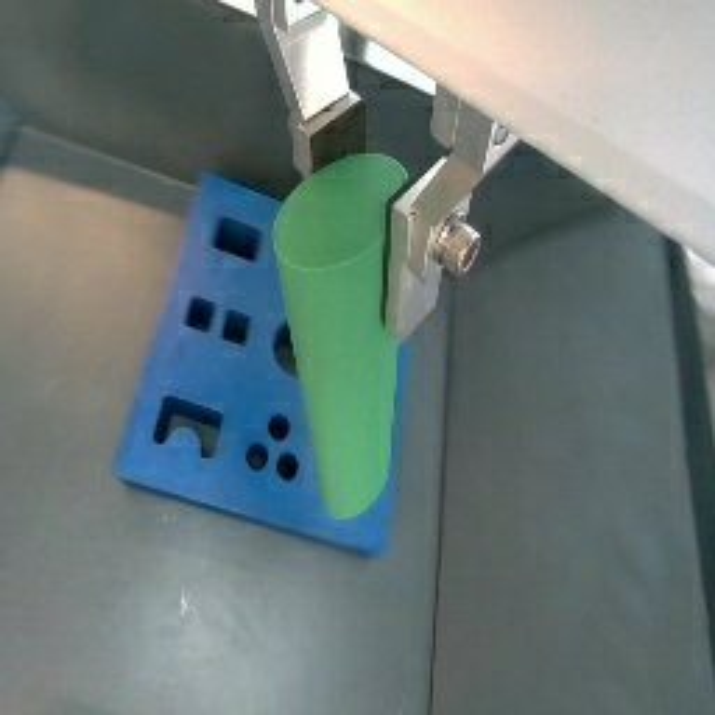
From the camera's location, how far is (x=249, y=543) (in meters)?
0.397

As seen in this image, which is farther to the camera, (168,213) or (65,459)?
(168,213)

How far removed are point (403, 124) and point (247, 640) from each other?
381mm

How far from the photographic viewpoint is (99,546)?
36.7cm

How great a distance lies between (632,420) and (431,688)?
0.253 m

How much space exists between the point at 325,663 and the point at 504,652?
0.156m

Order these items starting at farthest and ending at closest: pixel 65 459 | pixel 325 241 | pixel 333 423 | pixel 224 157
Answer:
pixel 224 157 → pixel 65 459 → pixel 333 423 → pixel 325 241

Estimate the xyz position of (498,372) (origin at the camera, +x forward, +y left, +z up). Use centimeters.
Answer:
(45.5, -15.6, -1.2)

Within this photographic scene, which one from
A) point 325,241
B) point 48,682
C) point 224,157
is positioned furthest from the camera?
point 224,157

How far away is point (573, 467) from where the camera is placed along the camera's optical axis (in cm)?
38.5

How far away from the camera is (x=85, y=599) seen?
35.5 cm

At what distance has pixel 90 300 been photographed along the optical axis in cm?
41.7

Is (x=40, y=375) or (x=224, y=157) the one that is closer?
(x=40, y=375)

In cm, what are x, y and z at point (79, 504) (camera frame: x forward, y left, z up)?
(37.1, 23.2, -9.5)

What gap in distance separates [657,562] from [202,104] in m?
0.493

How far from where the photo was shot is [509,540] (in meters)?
0.398

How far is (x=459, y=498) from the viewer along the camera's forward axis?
0.438m

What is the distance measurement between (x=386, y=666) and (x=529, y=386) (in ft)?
0.793

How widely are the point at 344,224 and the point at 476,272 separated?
1.365 feet

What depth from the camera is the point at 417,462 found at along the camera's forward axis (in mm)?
458

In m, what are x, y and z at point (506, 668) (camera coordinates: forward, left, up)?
(0.367, -0.134, -0.199)

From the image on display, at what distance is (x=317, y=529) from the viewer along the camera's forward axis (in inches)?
14.40
